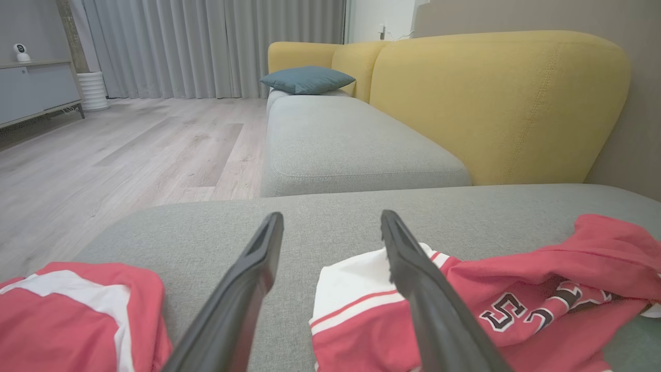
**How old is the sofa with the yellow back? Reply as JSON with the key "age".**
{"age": "can't tell from the photo"}

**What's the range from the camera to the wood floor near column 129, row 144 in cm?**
168.0 centimeters.

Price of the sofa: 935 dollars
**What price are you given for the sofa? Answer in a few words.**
935 dollars

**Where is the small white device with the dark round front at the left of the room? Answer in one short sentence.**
It is on top of the grey cabinet.

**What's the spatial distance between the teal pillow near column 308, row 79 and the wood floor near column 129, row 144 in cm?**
129.1 centimeters.

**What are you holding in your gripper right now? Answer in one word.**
Nothing

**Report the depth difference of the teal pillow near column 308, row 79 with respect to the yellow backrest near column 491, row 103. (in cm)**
91.6 centimeters.

